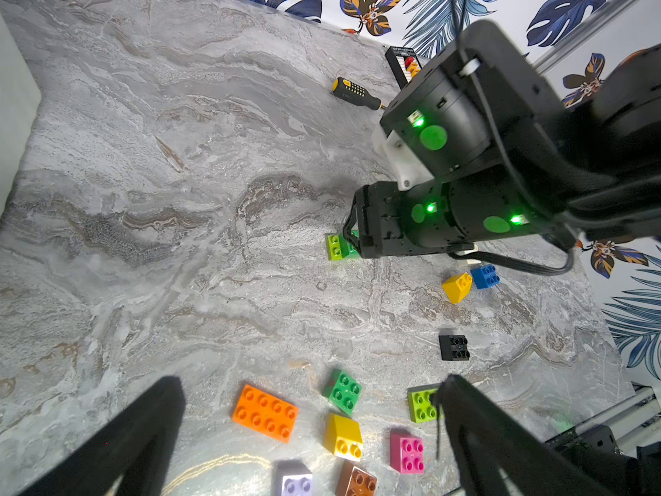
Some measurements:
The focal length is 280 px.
Estimate the distance between the camera and the surface at [266, 200].
=> The surface at [266, 200] sits about 36.0 centimeters away.
Tell me if the surface at [24, 218] is nearer to the camera than 20 centimeters. (Y/N)
=> N
Compare the depth of the surface at [483, 166] and the surface at [91, 261]; which is closer to the camera?
=> That would be the surface at [483, 166].
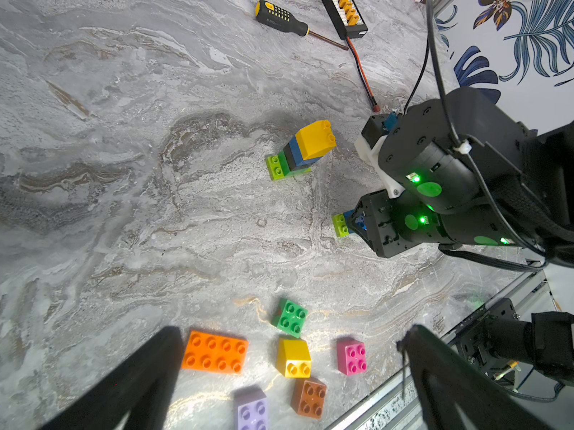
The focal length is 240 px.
Estimate the distance between the camera and the surface at [560, 30].
=> The surface at [560, 30] sits about 48.5 centimeters away.
Tell me if the surface at [139, 260] is nearer to the camera than 20 centimeters. (Y/N)
=> N
Compare the depth of the surface at [459, 191] and the surface at [355, 137]; which is closer to the camera?
=> That would be the surface at [459, 191].
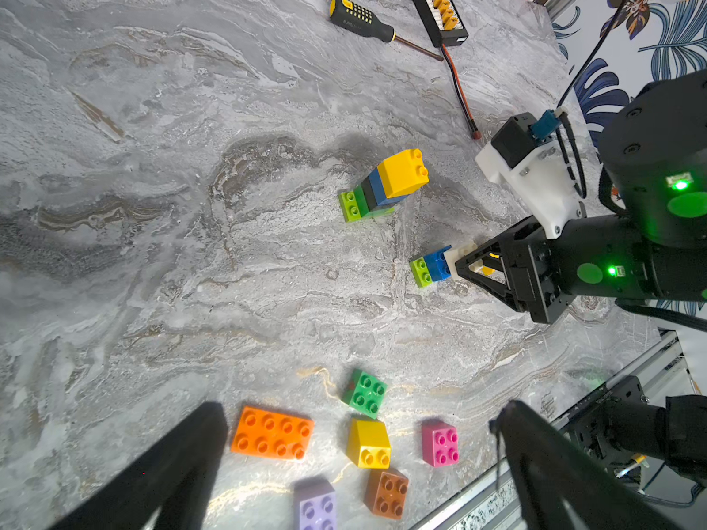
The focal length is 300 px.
Estimate the distance between the camera and the surface at [53, 138].
=> The surface at [53, 138] sits about 24.3 centimeters away.
Tell me if the surface at [591, 417] is nearer to the camera than 20 centimeters. (Y/N)
=> N
Compare the depth of the surface at [636, 191] and the surface at [363, 235]; which is closer to the camera?
=> That would be the surface at [636, 191].
